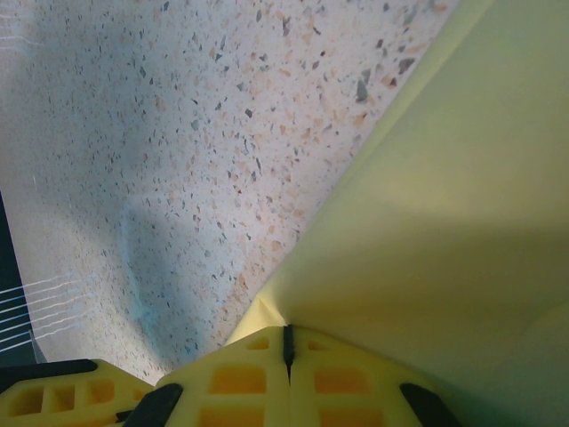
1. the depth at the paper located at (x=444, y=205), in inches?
2.3
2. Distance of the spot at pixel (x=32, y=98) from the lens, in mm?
275
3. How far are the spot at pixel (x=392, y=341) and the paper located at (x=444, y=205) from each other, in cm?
3.1
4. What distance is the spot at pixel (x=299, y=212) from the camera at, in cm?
8.5
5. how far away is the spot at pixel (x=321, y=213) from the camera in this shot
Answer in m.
0.079
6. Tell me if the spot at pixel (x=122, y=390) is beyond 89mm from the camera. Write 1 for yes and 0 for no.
1
